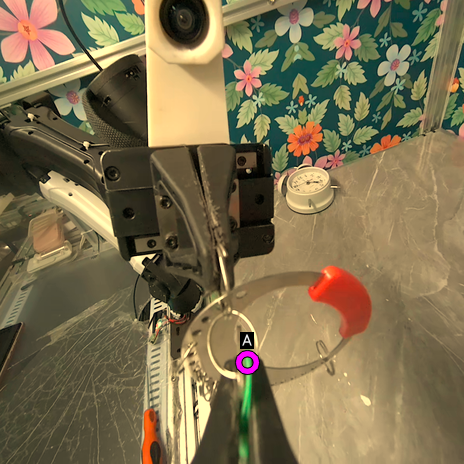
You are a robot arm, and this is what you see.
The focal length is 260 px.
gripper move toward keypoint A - 0.003 m right, 0.011 m up, 0.005 m back
